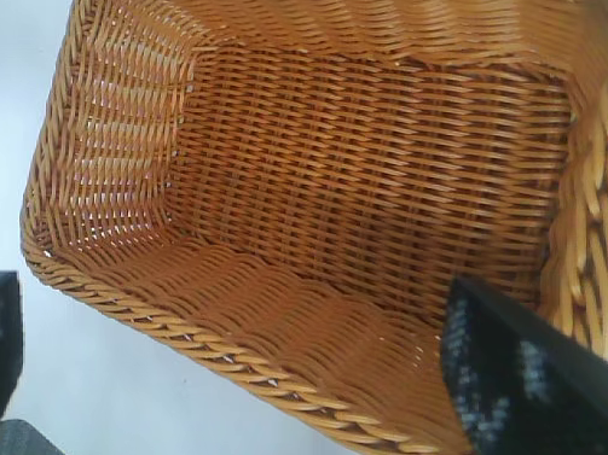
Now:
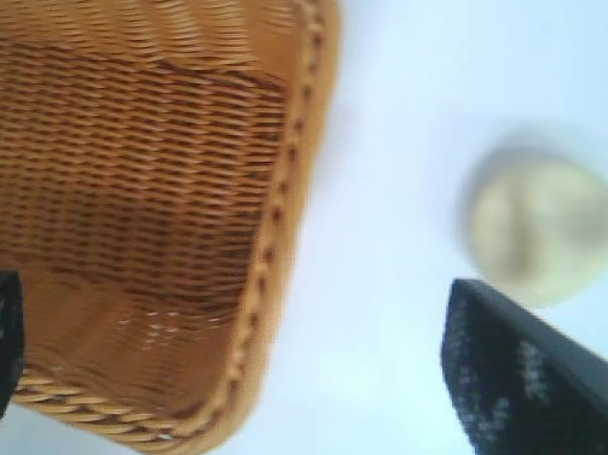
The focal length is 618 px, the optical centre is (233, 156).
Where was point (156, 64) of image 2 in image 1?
[403, 61]
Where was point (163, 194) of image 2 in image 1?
[418, 203]
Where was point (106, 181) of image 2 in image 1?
[352, 187]
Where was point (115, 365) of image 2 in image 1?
[380, 385]
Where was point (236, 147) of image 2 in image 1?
[506, 152]
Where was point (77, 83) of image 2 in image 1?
[317, 86]
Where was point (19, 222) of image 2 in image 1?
[264, 225]
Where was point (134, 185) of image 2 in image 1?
[383, 191]
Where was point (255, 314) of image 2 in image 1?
hidden
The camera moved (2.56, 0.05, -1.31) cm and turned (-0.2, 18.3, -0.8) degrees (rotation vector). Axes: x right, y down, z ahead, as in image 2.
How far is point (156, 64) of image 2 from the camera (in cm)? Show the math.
In image 1: (403, 61)
Lens distortion: small
Corrected for the turn = (403, 61) rotated by (0.2, -18.3, 0.8) degrees = (203, 63)
Parallax in x = 203 - 156 = 47 px
Pixels from centre = 203 - 233 = -30 px
Depth = (focal length * move right - pixels from centre * move ahead) / parallax = (618 * 2.56 - (-30) * (-1.31)) / 47 = (1582.08 - 39.3) / 47 = 1542.78 / 47 = 32.8 cm
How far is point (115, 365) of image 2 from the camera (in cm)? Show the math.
In image 1: (380, 385)
Lens distortion: small
Corrected for the turn = (380, 385) rotated by (0.2, -18.3, 0.8) degrees = (177, 378)
Parallax in x = 177 - 115 = 62 px
Pixels from centre = 177 - 233 = -56 px
Depth = (focal length * move right - pixels from centre * move ahead) / parallax = (618 * 2.56 - (-56) * (-1.31)) / 62 = (1582.08 - 73.36) / 62 = 1508.72 / 62 = 24.3 cm
